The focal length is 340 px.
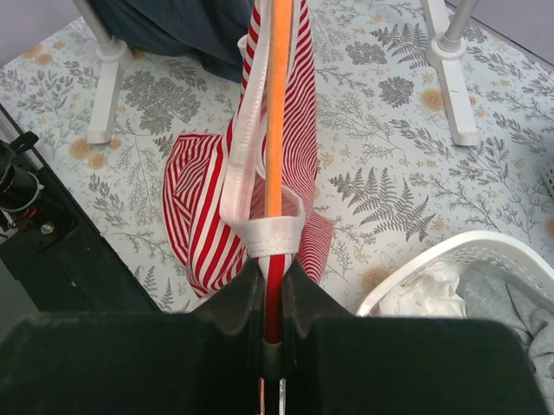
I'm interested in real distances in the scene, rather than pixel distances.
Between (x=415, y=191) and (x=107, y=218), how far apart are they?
0.455m

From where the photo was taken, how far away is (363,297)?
44.7 centimetres

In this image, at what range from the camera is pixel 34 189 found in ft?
1.641

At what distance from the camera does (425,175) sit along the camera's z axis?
1.647ft

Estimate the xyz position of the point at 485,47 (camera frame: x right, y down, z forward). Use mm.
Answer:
(357, -281, 577)

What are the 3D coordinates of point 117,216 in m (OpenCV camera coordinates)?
(-0.239, 0.008, 0.505)

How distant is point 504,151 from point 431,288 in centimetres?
27.3

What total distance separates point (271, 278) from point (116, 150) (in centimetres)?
51.9

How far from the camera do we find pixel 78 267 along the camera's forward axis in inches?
19.00

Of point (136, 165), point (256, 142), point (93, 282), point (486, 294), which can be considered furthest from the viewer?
point (136, 165)

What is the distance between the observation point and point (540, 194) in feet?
1.580

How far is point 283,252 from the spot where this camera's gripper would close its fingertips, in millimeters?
36

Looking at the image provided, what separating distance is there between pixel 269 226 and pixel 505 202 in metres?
0.494

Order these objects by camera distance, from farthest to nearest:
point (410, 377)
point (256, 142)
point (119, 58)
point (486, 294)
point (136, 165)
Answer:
point (119, 58) → point (136, 165) → point (486, 294) → point (256, 142) → point (410, 377)

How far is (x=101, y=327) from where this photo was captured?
0.033 meters

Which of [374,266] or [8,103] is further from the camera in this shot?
[8,103]

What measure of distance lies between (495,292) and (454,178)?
0.568 feet

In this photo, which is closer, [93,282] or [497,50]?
[93,282]

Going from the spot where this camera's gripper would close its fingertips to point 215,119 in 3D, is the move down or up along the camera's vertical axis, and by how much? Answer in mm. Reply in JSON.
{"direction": "up", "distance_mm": 169}

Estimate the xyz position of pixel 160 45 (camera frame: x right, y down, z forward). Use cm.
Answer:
(-19.7, -28.0, 56.9)

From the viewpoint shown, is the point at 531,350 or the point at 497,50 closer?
the point at 531,350

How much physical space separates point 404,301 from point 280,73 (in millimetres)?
323

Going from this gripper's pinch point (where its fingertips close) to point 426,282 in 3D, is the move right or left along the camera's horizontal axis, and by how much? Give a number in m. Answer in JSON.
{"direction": "right", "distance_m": 0.169}

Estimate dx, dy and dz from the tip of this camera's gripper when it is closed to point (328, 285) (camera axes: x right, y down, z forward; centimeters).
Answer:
(7.0, 8.1, 30.6)

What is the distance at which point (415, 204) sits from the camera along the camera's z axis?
1.598 ft

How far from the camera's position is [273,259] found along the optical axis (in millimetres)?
113

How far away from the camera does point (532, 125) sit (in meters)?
0.520
